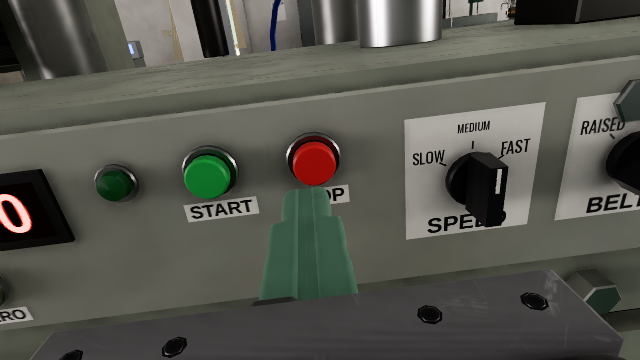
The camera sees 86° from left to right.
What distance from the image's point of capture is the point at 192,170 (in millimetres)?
186

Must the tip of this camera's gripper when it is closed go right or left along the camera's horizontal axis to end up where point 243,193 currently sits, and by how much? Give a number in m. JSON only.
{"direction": "left", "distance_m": 0.041}

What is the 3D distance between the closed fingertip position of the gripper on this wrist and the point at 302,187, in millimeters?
48

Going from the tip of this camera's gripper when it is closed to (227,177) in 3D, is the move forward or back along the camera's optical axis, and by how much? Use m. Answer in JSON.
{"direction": "forward", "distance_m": 0.026}

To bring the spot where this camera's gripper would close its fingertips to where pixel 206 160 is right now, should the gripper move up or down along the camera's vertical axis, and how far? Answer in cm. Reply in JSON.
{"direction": "up", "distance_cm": 2.3}

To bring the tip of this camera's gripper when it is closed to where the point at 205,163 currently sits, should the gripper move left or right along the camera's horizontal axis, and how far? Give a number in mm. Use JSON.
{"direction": "left", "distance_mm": 55}

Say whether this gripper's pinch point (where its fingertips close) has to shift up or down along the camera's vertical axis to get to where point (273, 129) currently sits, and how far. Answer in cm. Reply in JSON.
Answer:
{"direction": "up", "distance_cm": 4.1}

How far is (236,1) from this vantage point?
26.464 ft

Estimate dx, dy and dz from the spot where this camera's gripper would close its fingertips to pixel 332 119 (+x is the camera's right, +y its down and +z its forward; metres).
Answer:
(0.013, -0.047, 0.031)

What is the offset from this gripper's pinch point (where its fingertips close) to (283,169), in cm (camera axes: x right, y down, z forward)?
(-1.6, -1.9, 4.1)

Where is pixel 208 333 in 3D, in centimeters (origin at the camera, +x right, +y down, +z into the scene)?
(-2.3, 3.1, 7.0)

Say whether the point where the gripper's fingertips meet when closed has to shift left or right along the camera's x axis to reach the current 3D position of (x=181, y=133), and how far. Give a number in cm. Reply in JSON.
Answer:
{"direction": "left", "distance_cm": 7.1}

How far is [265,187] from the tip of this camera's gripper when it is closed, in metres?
0.053

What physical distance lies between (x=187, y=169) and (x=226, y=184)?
2.2 centimetres

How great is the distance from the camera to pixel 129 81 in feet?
0.968

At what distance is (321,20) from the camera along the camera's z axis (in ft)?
1.635

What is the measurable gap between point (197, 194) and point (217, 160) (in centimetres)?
2.2

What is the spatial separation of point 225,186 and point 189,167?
0.021 m

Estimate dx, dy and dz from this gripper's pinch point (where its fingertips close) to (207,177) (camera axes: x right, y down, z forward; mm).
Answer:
(-55, -14, 24)

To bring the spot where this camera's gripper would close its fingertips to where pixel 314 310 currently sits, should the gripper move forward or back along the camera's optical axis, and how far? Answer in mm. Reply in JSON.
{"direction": "back", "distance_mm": 91}
